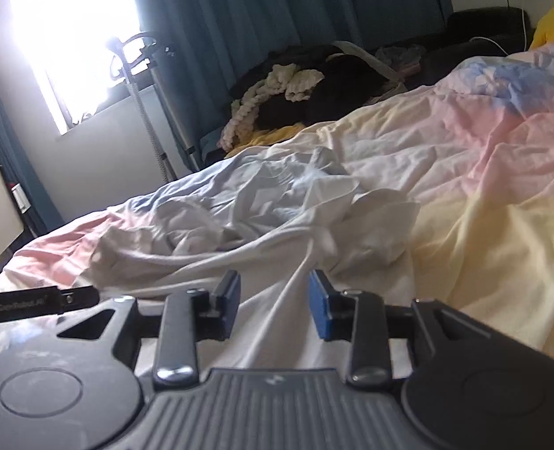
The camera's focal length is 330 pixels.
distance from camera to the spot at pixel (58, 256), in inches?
19.3 inches from the camera.
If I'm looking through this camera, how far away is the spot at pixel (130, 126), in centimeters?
That's 153.9 centimeters.
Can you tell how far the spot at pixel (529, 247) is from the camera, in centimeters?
21.6 centimeters, roughly.
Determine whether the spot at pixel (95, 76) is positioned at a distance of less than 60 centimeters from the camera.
no
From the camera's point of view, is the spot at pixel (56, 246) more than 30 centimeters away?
yes
